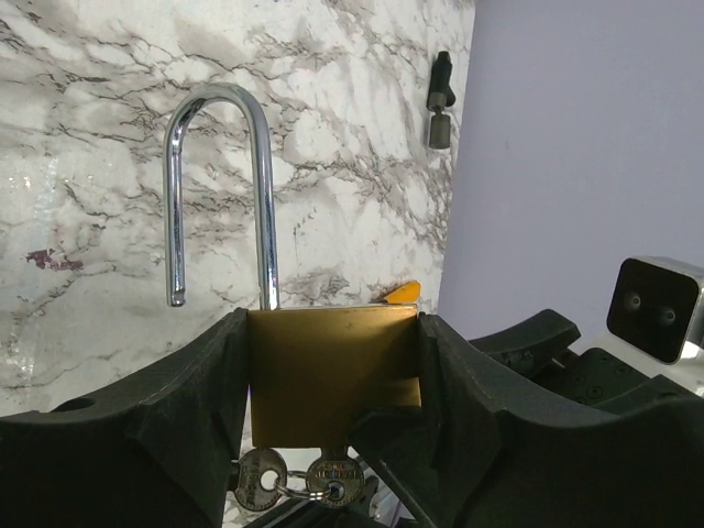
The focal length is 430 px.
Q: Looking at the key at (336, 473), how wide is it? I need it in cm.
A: 1.5 centimetres
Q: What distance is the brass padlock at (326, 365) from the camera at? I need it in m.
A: 0.139 metres
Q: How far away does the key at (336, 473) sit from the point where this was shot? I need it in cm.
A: 13.9 centimetres
